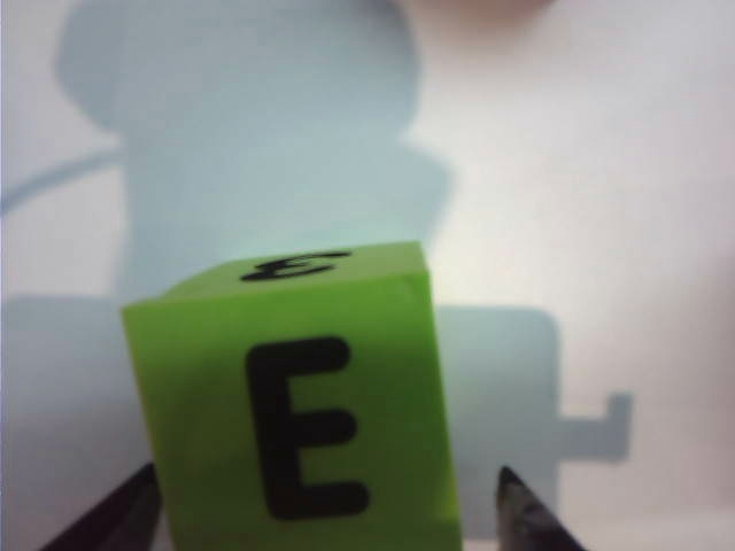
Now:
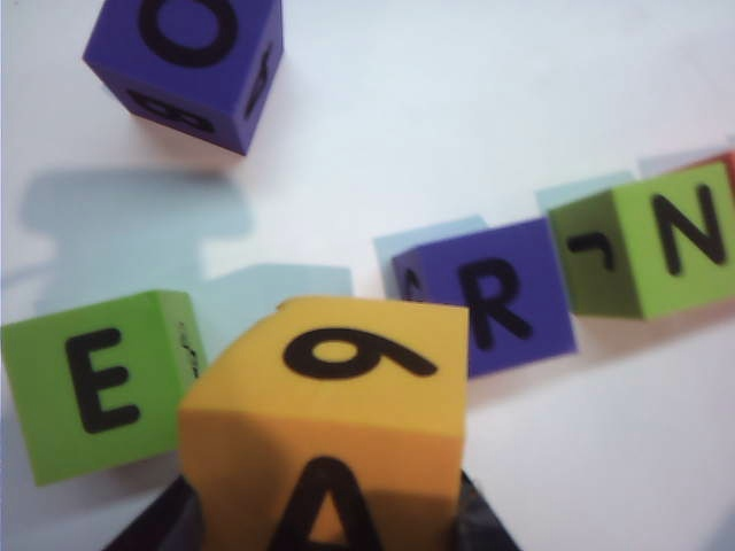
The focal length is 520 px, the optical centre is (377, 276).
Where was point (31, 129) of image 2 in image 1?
out of view
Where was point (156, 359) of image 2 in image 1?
[408, 408]
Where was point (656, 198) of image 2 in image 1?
out of view
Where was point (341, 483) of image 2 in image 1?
moved
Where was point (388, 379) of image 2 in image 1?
out of view
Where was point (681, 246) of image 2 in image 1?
out of view
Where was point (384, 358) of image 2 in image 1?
out of view
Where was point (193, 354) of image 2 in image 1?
hidden
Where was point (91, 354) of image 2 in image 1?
[292, 383]
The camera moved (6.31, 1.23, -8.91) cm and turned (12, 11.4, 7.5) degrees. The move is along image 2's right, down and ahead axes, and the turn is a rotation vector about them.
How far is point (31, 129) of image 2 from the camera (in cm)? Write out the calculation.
In image 1: out of view, so can't triangulate
Depth by eye ~ 21.2 cm
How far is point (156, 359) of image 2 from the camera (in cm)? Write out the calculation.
In image 1: (408, 408)
Lens distortion: small
Without the rotation = (408, 408) rotated by (-12, -11.4, -7.5) degrees = (328, 535)
Parallax in y = 535 - 359 = 176 px
Pixels from centre = 535 - 276 = 259 px
Depth = (focal length * move down - pixels from centre * move ahead) / parallax = (520 * 1.23 - 259 * (-8.91)) / 176 = (639.6 - (-2307.69)) / 176 = 2947.29 / 176 = 16.7 cm
